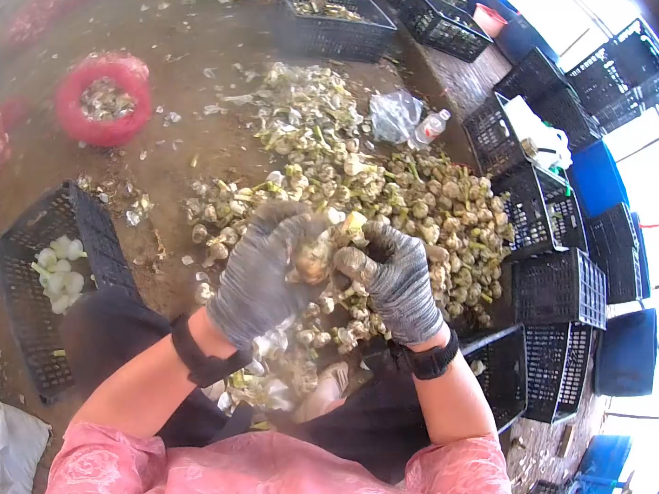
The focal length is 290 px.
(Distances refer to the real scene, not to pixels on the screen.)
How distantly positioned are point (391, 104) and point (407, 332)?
3.028ft

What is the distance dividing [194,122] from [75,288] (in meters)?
0.58

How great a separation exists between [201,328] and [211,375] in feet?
0.18

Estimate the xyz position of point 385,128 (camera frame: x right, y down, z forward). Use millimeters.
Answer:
(202, -410, 926)

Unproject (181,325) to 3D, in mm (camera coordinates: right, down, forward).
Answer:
(-137, 72, 235)

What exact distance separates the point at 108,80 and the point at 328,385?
111.2 cm

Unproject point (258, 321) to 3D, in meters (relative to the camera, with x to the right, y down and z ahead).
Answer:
(-0.059, 0.063, 0.234)

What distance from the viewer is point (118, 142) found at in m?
0.65

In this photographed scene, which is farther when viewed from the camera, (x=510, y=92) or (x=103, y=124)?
(x=510, y=92)

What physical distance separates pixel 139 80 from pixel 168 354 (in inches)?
35.61

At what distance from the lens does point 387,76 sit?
1.04 meters

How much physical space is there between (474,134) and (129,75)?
1.22 m

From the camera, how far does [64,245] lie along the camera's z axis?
1.575ft

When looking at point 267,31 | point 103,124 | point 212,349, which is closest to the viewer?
point 212,349

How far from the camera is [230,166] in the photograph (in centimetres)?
74.1

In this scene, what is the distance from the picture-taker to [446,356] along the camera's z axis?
0.25 metres

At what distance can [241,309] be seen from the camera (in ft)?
0.74

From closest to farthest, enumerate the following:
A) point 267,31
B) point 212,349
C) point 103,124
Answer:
point 212,349 < point 103,124 < point 267,31

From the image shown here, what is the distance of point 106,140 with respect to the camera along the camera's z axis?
626mm

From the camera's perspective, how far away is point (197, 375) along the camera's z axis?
0.740 ft

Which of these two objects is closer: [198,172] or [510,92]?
[198,172]

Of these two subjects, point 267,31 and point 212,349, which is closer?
point 212,349

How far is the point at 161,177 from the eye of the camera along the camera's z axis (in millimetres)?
678
